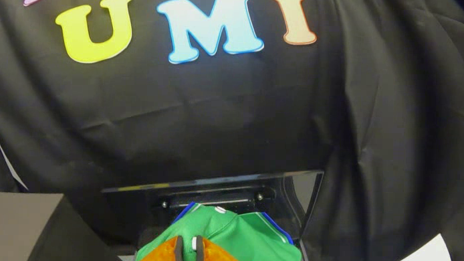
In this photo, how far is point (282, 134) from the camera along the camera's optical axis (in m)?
0.956

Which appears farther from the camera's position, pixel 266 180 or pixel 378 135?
pixel 378 135

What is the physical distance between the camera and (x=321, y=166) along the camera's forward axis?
109.1 cm

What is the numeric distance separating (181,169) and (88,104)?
495mm

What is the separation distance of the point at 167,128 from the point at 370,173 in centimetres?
84.7

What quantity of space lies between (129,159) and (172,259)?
82.2 centimetres

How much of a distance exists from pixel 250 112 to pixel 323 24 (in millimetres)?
599

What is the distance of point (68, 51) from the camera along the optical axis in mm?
615

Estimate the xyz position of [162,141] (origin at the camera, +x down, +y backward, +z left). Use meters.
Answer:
(0.047, -0.825, 0.269)

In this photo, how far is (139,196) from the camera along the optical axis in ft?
1.012

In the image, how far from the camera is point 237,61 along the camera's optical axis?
79.6cm

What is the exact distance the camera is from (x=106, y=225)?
89.6cm

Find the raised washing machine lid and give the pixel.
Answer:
[230,188]

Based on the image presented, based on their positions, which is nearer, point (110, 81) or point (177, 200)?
point (177, 200)

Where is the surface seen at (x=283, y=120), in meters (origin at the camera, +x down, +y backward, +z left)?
(-0.054, -0.933, -0.225)

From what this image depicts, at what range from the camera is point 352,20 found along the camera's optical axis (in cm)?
69.8

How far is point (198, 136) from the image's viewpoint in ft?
2.793
